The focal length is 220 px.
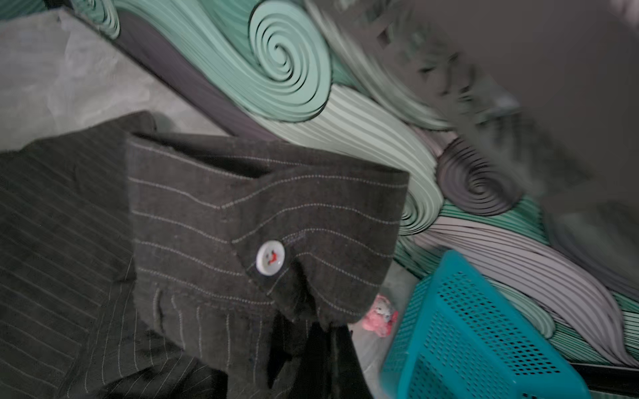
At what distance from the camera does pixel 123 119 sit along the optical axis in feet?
1.199

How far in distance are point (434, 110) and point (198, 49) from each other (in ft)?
1.249

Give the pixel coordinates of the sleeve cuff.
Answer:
(263, 207)

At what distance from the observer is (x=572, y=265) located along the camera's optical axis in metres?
0.322

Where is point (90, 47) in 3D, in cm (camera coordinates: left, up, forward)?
(41.9, 24.7, 39.6)

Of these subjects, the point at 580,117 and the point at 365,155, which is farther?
the point at 365,155

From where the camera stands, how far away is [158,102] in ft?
1.333

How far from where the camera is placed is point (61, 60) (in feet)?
1.209

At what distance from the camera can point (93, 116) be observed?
1.161 ft

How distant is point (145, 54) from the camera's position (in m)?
0.430

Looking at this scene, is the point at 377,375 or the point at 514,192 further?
the point at 377,375

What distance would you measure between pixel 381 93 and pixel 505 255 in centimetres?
31.8

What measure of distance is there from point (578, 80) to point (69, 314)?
0.456m

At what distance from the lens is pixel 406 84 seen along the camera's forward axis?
26.7cm

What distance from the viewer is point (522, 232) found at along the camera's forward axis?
0.326 metres

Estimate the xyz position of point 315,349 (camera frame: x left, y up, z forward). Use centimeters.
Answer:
(0.4, -4.6, 7.2)

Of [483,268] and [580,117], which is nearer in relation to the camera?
[580,117]

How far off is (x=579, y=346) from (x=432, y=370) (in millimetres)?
288
